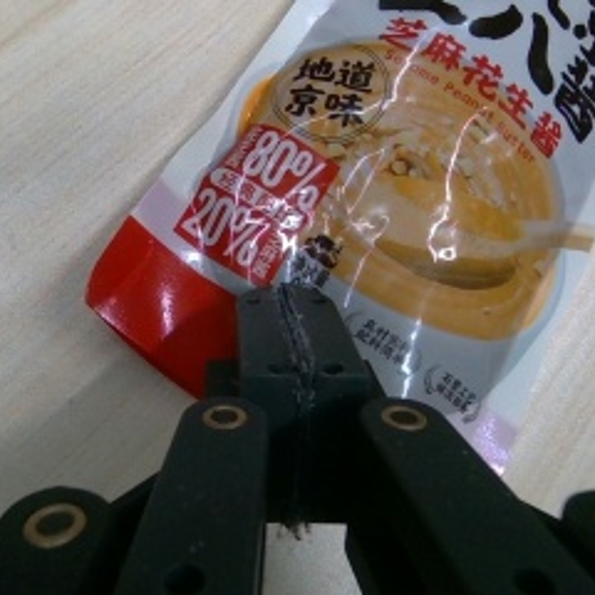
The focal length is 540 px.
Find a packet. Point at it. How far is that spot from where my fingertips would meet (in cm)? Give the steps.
Where the fingertips would meet: pixel (279, 333), depth ≈ 11.4 cm
Packet: pixel (402, 167), depth ≈ 10.8 cm
Ahead = object depth − fingertip depth = 10.8 − 11.4 = -0.6 cm
Right of the fingertips ≈ 2.4 cm
Down from the fingertips ≈ -3.4 cm
Distance = √(ahead² + right² + down²) = √((-0.6)² + 2.4² + (-3.4)²) = 4.2 cm
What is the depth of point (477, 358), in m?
0.110
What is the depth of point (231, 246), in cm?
10.8
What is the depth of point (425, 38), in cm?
11.3
